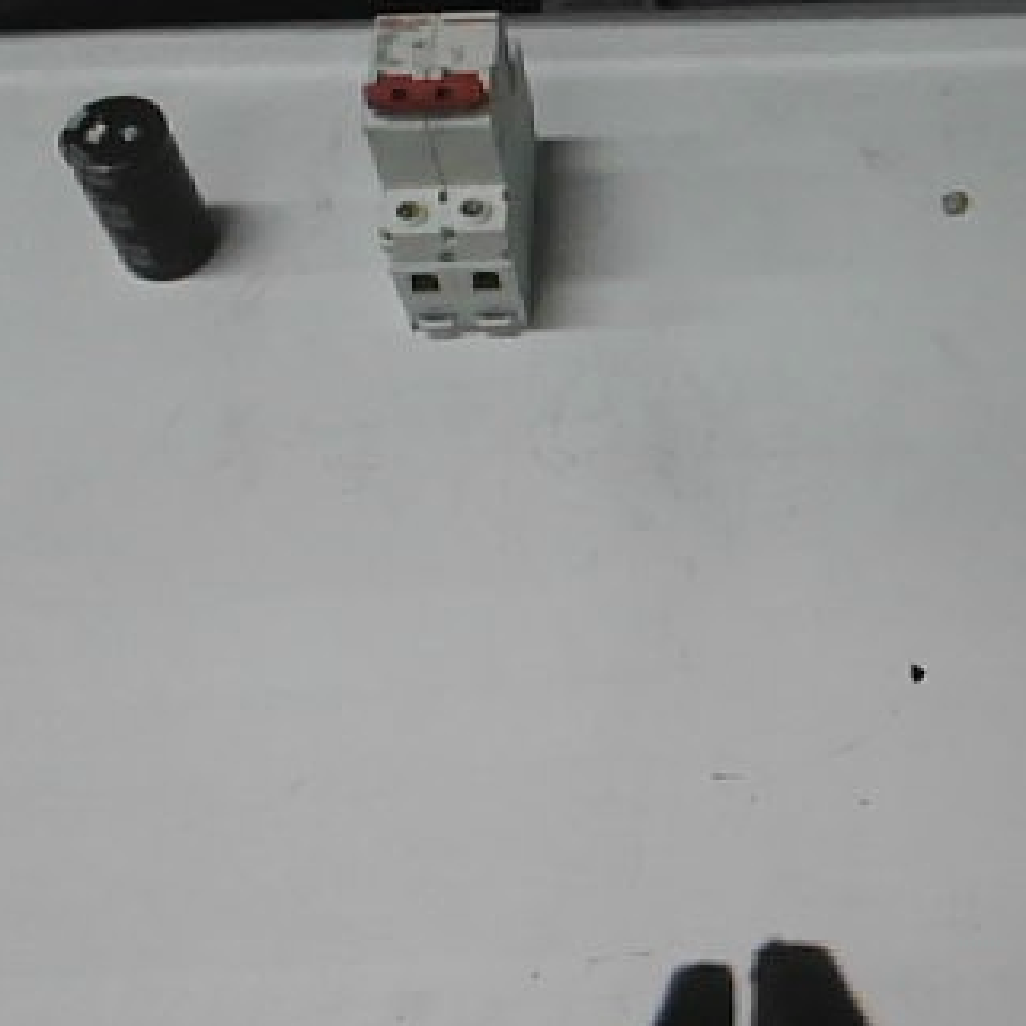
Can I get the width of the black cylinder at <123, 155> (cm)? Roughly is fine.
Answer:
Roughly 3 cm
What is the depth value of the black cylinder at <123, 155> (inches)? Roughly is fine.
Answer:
Roughly 18 in
